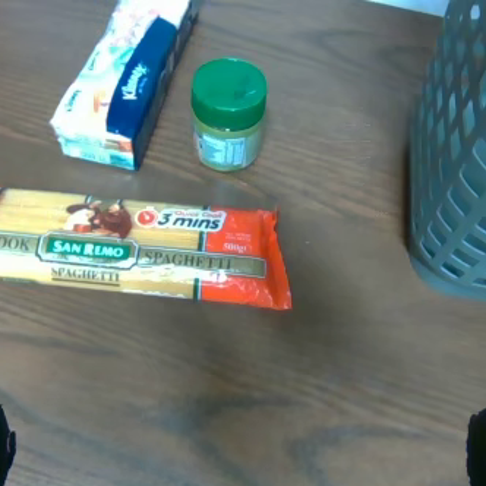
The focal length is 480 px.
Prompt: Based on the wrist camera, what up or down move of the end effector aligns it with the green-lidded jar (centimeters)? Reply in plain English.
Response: To line the gripper up with the green-lidded jar in its own frame, it must move 3.0cm up.

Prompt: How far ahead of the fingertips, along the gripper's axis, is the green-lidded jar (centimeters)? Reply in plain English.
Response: Ignoring sideways offset, the green-lidded jar is ahead of the fingertips along the approach axis by 36.0cm.

